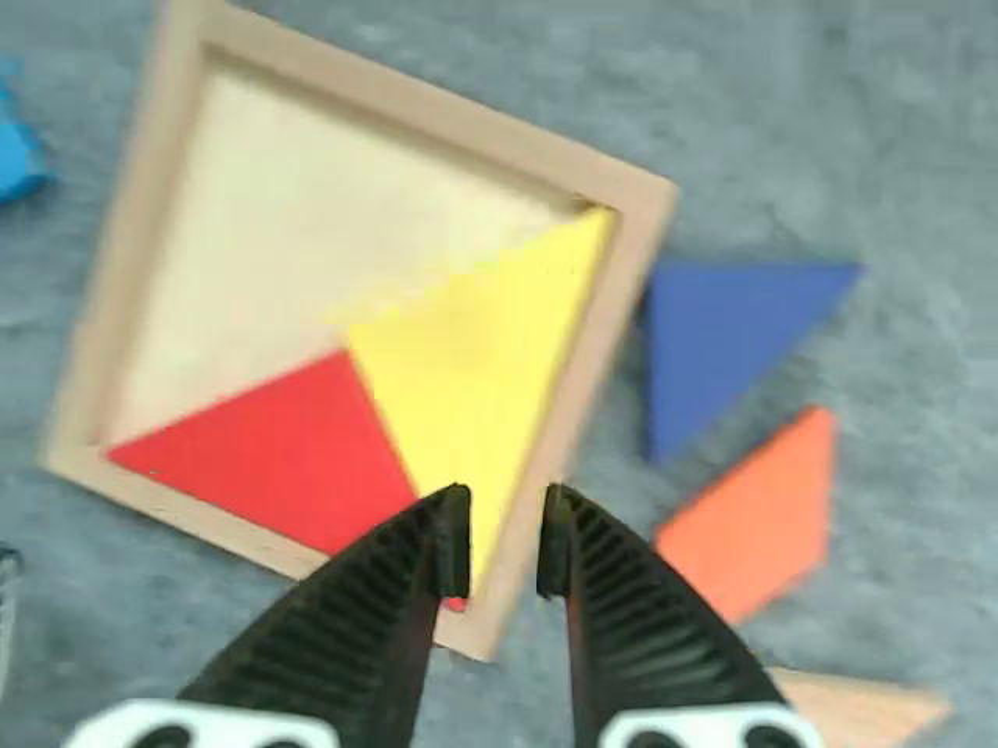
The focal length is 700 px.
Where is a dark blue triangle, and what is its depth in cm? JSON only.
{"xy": [718, 335], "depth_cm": 15.9}
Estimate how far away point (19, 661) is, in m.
0.191
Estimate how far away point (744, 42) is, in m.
0.159
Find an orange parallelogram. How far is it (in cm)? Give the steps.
Location: (757, 515)
Edges: (733, 467), (813, 569)
Apparent size = sqrt((813 - 733)^2 + (569 - 467)^2) = 130 px
Physical size ≈ 2.9 cm
Distance from the camera = focal length * physical size / apparent size = 700 * 2.9 / 130 = 15.6 cm
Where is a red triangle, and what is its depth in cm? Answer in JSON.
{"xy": [273, 454], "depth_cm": 17.0}
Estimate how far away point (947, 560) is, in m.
0.165
